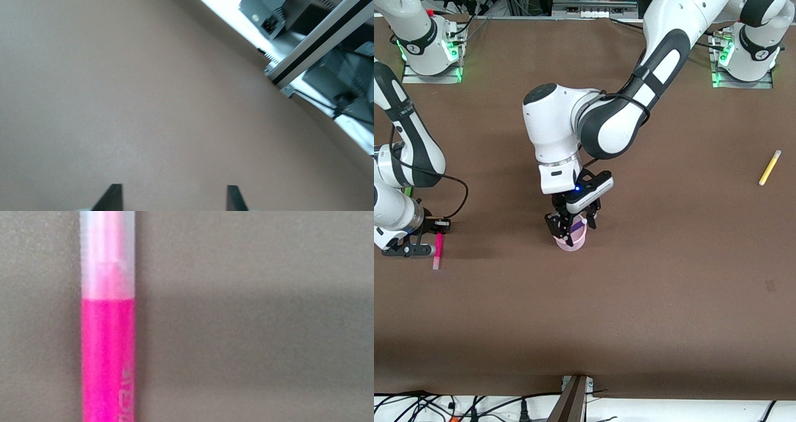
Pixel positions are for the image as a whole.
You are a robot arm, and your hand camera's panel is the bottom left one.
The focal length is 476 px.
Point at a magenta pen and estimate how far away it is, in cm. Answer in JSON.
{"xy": [108, 380], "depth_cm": 13.0}
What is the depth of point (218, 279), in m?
0.139
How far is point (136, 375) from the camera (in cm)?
14.6
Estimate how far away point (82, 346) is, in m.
0.133
